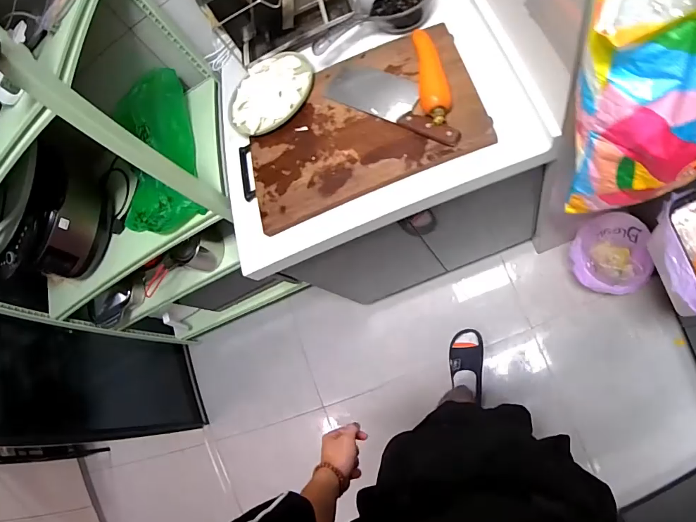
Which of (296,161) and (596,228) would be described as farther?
(596,228)

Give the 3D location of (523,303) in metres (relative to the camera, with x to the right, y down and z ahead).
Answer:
(0.598, 0.150, 1.404)

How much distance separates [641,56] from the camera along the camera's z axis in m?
0.316

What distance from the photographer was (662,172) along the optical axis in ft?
1.400

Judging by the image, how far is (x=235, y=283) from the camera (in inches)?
62.33

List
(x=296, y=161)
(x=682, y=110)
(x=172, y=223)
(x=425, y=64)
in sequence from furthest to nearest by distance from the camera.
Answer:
(x=172, y=223) → (x=296, y=161) → (x=425, y=64) → (x=682, y=110)

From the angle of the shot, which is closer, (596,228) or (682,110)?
(682,110)

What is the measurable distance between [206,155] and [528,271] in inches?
42.83

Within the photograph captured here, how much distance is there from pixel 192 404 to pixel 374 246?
3.562ft

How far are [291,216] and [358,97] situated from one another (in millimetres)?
576

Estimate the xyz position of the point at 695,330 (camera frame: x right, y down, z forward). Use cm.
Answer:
(105.6, 23.9, 102.1)

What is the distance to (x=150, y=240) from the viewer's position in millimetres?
1000

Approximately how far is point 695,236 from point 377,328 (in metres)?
1.113

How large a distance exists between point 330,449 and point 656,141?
0.627 meters

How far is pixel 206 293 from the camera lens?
162.8cm

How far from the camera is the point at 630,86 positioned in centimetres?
35.9

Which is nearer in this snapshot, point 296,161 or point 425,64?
point 425,64

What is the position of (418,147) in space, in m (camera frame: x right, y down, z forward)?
(0.113, -0.191, 0.709)

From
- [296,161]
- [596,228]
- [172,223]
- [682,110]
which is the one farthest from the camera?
[596,228]

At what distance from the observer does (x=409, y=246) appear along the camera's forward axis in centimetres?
133.6

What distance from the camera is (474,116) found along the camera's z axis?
68.2 cm

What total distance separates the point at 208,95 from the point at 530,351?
1.270 meters

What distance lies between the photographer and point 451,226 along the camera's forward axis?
1467 millimetres
